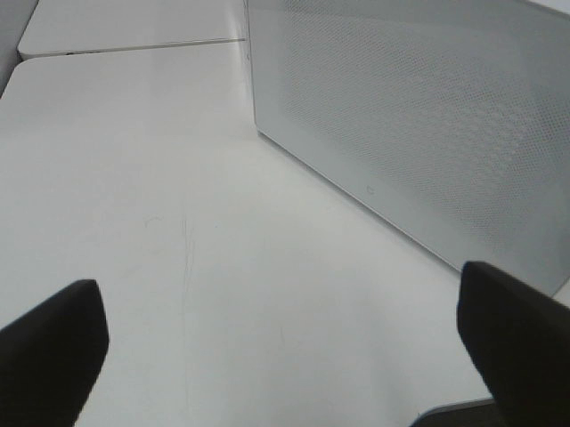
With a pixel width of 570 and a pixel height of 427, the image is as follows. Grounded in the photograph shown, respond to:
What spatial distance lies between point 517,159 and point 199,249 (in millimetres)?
287

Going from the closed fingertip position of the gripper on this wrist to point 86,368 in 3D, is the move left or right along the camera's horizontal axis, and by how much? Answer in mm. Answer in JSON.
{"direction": "left", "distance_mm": 49}

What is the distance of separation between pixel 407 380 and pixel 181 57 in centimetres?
53.6

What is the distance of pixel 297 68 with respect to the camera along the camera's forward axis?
1.365ft

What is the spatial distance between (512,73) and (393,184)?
0.519 feet

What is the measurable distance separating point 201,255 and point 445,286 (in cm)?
23.0

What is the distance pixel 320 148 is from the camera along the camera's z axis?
46.2cm

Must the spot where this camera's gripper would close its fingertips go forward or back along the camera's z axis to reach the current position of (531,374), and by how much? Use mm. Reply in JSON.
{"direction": "back", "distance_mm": 29}

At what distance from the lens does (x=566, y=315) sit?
8.9 cm

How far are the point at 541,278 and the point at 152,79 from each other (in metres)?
0.53

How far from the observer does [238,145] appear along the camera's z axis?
53.3 centimetres

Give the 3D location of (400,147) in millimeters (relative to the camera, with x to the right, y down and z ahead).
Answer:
(98, -39, 370)

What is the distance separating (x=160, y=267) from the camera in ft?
1.38

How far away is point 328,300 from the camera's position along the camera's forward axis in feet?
1.30

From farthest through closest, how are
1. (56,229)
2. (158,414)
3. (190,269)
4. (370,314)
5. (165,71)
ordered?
(165,71) > (56,229) > (190,269) > (370,314) > (158,414)

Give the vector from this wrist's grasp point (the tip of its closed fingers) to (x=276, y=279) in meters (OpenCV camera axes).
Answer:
(-0.006, 0.048, 0.289)

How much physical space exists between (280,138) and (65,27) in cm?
46.2

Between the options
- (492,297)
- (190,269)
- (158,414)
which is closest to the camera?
(492,297)

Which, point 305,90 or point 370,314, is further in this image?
point 305,90

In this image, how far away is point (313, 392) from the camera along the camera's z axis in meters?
0.34

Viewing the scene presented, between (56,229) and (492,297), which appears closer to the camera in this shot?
(492,297)

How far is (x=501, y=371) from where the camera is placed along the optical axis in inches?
4.06

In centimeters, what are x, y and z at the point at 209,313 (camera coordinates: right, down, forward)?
(-6.5, 10.6, 38.9)

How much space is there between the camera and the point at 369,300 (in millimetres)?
394

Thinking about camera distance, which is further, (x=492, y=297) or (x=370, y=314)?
(x=370, y=314)

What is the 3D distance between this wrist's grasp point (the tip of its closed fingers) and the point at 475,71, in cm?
22.9

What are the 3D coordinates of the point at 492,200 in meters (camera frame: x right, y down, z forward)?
(0.154, 0.005, 0.327)
